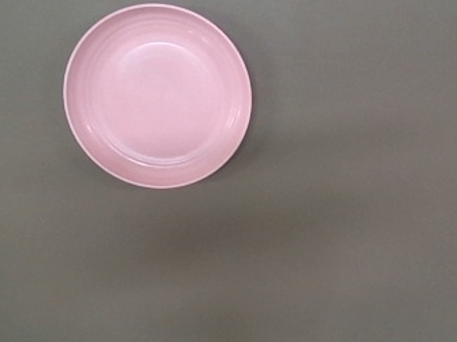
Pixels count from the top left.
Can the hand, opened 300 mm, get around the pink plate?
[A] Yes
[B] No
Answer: [A]
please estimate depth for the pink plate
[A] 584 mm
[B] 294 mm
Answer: [A]
